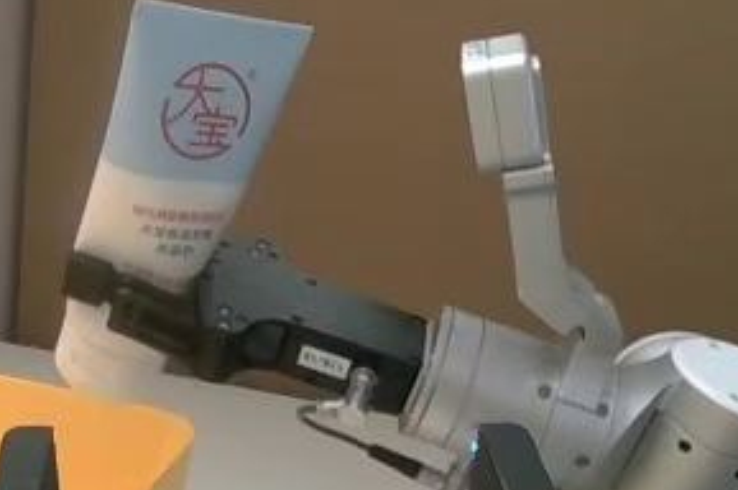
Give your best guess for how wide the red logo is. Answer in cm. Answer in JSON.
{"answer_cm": 3.3}
